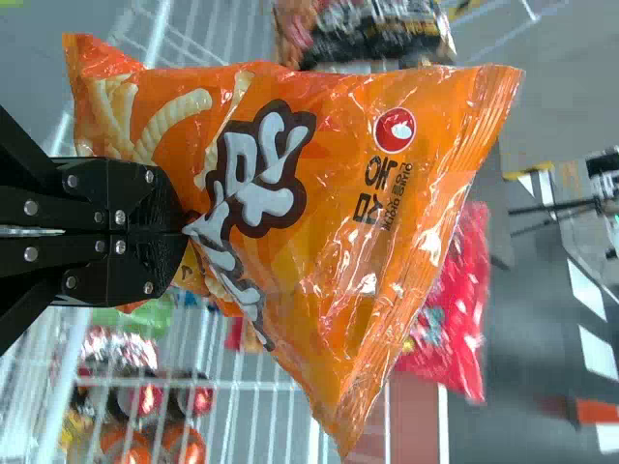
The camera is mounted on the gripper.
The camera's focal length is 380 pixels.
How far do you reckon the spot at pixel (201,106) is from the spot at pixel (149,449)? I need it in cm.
45.4
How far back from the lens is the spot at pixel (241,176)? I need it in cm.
14.4
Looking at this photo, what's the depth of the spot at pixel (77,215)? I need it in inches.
4.4
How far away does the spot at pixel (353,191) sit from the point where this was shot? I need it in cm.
12.6
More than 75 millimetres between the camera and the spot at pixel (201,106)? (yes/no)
Yes.
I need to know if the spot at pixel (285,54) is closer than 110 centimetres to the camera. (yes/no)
Yes.
